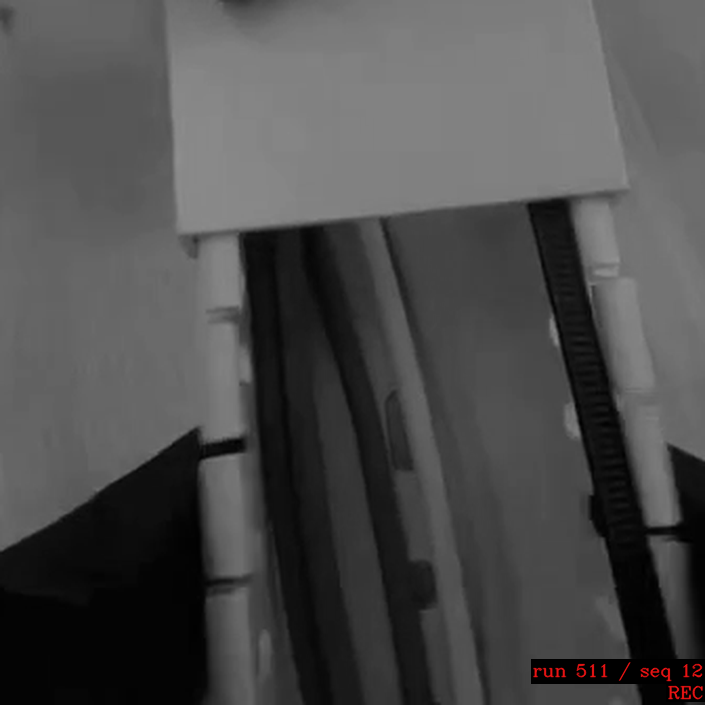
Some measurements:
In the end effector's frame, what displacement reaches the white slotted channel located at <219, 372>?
2.5 cm to the left, 2.4 cm up, 2.4 cm back
